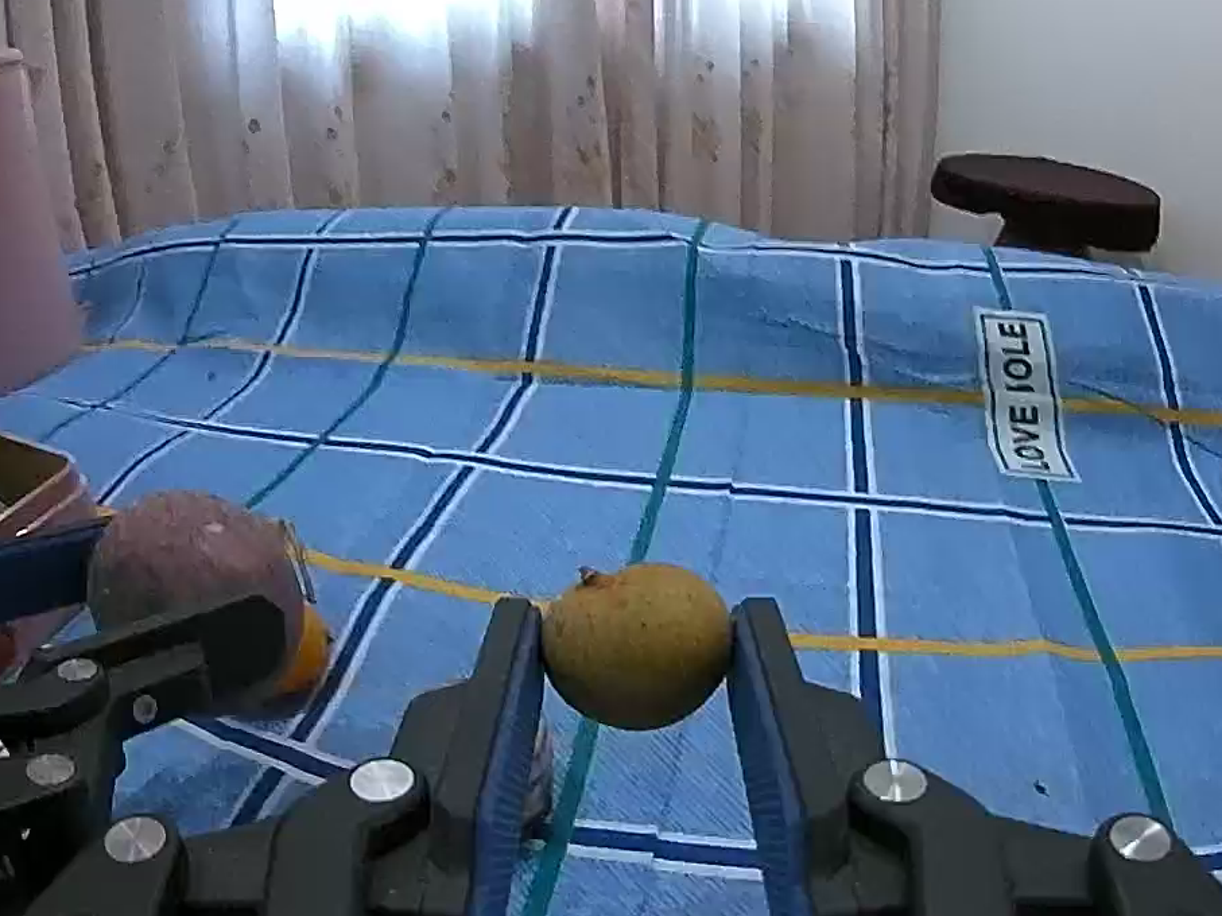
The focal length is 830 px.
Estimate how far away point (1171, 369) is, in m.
0.328
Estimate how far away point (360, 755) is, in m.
0.196
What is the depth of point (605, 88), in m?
1.460
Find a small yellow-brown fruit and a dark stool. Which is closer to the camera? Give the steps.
Small yellow-brown fruit: at (636, 645), depth ≈ 10.8 cm
Dark stool: at (1063, 208), depth ≈ 169.0 cm
Depths: 10.8 < 169.0
Closer to the camera: small yellow-brown fruit
